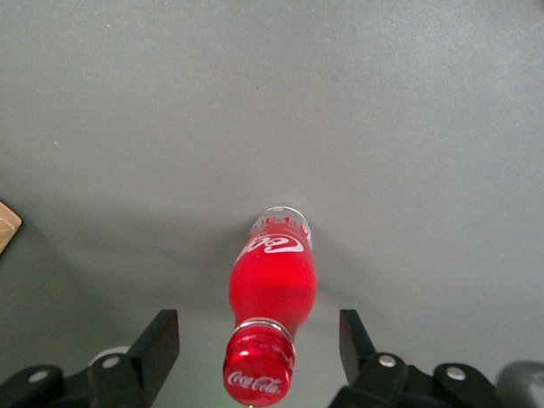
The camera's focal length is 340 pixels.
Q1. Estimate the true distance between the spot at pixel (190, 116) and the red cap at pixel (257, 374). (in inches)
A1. 8.8 in

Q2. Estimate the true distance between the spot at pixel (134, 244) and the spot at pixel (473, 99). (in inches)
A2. 12.6 in

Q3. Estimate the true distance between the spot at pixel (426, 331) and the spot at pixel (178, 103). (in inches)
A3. 12.1 in

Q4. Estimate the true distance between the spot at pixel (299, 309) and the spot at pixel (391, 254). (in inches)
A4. 6.5 in

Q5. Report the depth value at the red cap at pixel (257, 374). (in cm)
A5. 12.7 cm

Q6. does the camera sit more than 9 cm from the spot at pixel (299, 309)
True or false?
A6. true

